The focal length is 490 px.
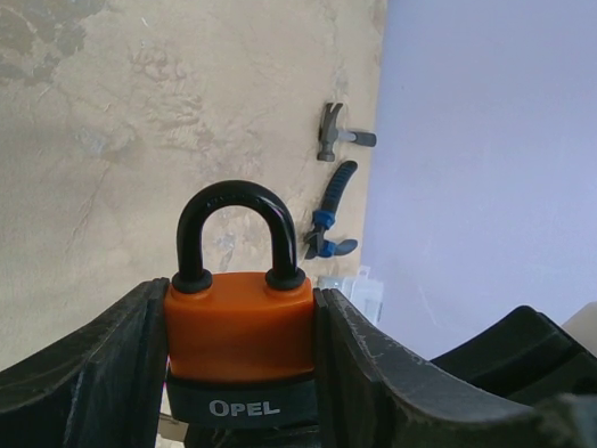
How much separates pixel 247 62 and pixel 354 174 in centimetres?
28.8

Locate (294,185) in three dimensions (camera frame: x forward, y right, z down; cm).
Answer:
(50.1, -0.5, -4.0)

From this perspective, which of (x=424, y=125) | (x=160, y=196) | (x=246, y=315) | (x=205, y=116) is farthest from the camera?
(x=424, y=125)

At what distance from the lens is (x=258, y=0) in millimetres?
394

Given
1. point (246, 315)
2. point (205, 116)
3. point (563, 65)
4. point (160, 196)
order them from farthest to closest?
point (563, 65)
point (205, 116)
point (160, 196)
point (246, 315)

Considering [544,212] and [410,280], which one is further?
[410,280]

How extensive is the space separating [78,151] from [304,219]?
30.3 centimetres

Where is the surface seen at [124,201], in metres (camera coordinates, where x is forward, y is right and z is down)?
(0.297, -0.108, -0.014)

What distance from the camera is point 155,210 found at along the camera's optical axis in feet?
1.062

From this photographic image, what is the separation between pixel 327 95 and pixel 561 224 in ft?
1.157

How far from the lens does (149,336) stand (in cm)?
11.3

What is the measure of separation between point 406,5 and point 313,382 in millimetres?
705

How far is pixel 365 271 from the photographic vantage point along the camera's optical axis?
0.642 m

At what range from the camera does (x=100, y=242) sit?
0.936 feet

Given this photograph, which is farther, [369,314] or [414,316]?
[414,316]

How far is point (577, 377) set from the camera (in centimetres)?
15.6

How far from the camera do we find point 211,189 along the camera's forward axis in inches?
4.98

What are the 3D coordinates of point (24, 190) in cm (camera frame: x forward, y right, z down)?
(23.6, -13.7, -1.7)

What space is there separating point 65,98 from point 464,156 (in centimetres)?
57.1

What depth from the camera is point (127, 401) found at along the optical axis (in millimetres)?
95

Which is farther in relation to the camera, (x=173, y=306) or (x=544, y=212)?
(x=544, y=212)

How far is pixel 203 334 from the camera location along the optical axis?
12.9cm

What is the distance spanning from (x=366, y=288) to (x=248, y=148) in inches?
11.30
